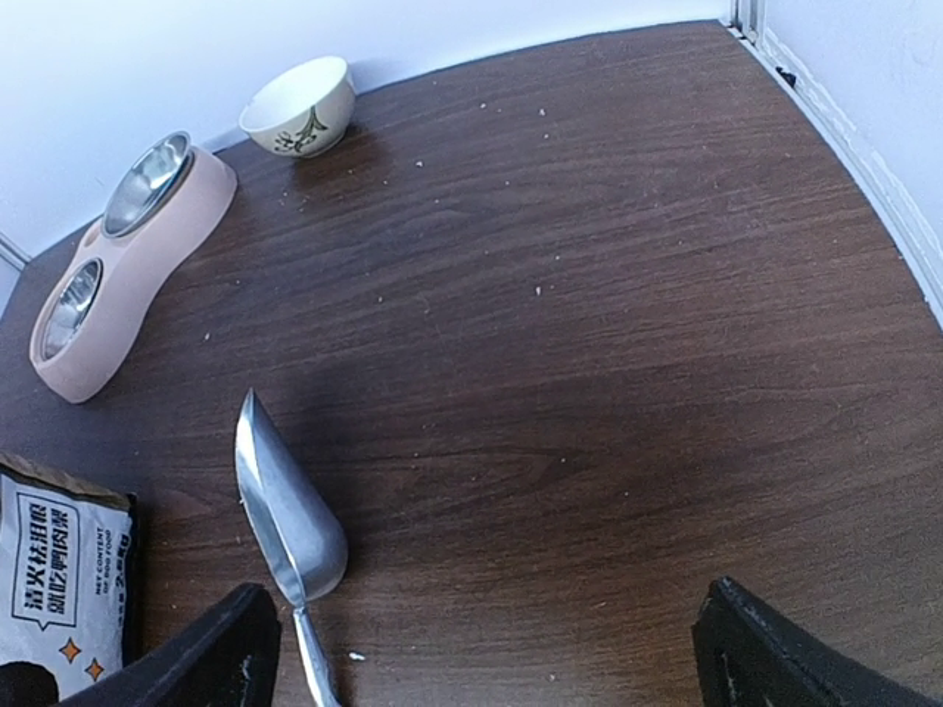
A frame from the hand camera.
the small white bowl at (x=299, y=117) depth along approach from the jaw tips: 14.4 inches
sideways alignment to the small white bowl: Left: 6.2 inches
